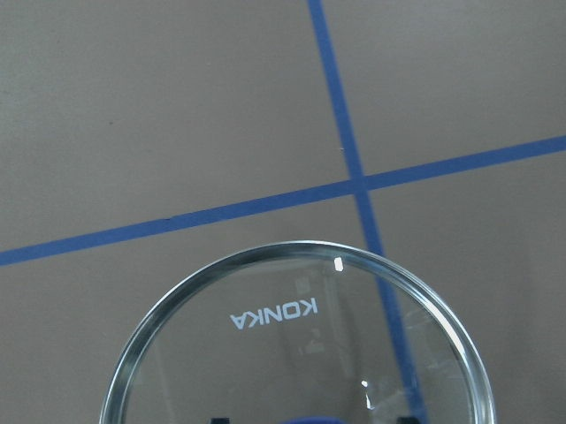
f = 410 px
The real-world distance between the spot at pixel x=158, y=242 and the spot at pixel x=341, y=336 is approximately 139 mm.
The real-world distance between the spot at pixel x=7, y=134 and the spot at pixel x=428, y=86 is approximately 311 mm.
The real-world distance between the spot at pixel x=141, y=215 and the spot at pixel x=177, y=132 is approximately 65 mm.
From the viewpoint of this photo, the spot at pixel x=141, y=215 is 290 mm away.
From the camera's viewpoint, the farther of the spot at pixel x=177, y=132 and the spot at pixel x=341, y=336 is the spot at pixel x=177, y=132.
